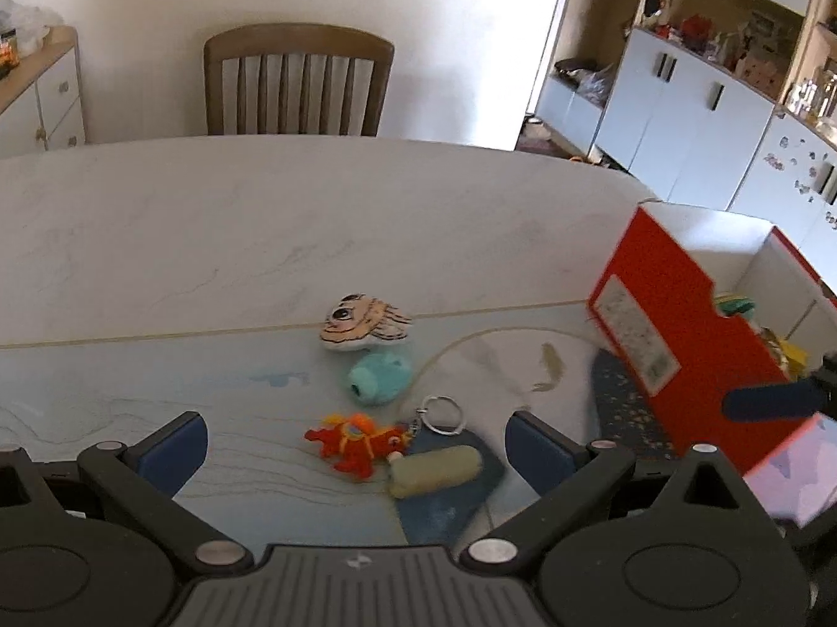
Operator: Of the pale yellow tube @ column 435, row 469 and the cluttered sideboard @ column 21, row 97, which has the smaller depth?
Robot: The pale yellow tube
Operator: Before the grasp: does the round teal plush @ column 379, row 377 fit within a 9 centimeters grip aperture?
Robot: Yes
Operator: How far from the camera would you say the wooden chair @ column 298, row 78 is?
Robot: 103.7 centimeters
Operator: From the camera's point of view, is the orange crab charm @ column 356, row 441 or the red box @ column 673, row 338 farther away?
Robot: The red box
